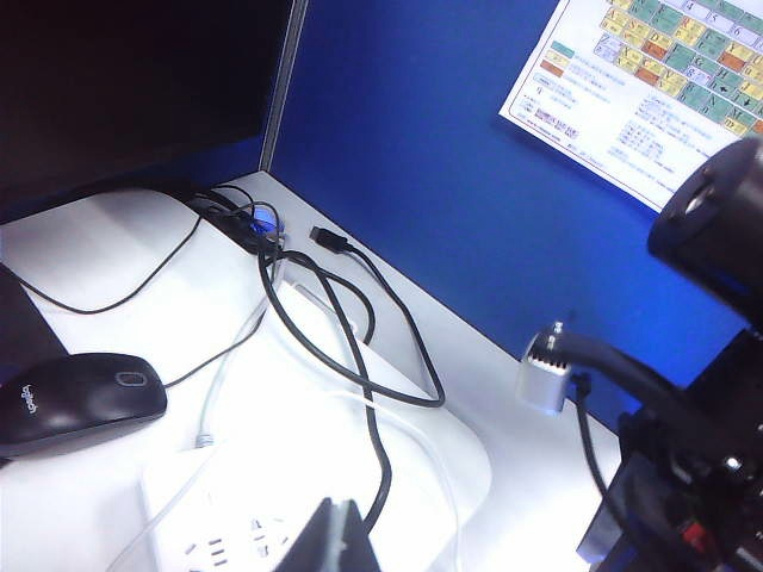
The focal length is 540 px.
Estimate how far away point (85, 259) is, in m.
0.474
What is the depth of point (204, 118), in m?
0.387
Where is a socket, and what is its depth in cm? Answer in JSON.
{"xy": [228, 529], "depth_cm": 33.2}
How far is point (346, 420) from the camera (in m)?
0.446
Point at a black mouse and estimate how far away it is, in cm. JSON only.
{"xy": [84, 399], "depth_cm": 34.5}
